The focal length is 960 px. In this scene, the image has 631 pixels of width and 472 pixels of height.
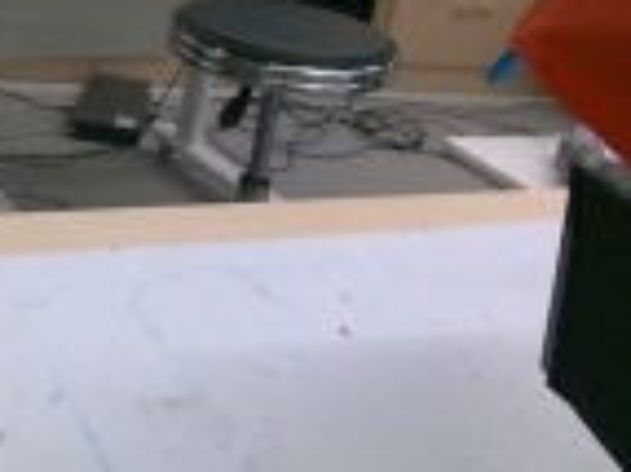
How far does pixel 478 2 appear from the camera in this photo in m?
3.283

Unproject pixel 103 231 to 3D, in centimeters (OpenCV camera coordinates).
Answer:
(-11.9, -0.2, 53.0)

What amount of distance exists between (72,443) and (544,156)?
8.863ft

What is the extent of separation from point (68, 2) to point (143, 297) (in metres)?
2.148

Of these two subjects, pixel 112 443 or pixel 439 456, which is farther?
pixel 439 456

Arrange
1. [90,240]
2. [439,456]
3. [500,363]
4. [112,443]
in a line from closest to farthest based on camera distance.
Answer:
1. [112,443]
2. [439,456]
3. [500,363]
4. [90,240]

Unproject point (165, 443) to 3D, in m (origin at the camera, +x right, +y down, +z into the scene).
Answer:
(-0.057, 0.078, 0.365)

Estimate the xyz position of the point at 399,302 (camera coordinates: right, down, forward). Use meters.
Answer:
(0.039, 0.033, 0.510)

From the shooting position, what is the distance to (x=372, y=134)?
112.49 inches

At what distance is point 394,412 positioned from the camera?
420 millimetres

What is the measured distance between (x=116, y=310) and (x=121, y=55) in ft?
7.865

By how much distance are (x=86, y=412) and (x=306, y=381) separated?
0.332 feet

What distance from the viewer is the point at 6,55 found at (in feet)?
7.874

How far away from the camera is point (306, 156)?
8.515ft

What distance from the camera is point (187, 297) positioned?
46.7cm

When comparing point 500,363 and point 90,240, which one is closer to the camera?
point 500,363

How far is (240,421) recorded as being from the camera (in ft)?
1.277

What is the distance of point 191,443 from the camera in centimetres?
36.9

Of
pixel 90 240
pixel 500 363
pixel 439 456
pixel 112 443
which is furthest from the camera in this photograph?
pixel 90 240

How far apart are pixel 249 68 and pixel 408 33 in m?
2.018

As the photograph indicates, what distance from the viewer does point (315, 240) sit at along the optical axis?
55.7 cm

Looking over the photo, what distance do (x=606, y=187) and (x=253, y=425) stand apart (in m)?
0.303
